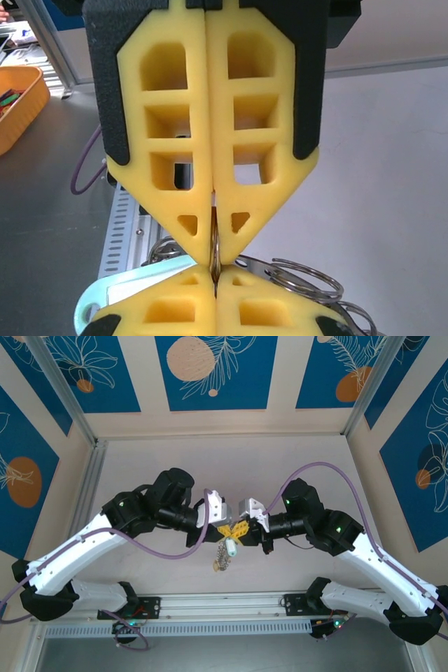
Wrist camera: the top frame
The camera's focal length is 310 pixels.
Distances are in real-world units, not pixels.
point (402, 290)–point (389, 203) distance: 12.8 cm.
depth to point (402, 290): 38.8 cm.
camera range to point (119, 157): 7.3 cm.
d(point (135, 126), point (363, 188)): 48.1 cm.
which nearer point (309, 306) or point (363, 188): Point (309, 306).
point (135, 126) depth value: 7.1 cm.
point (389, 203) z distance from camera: 46.7 cm.
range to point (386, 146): 54.0 cm.
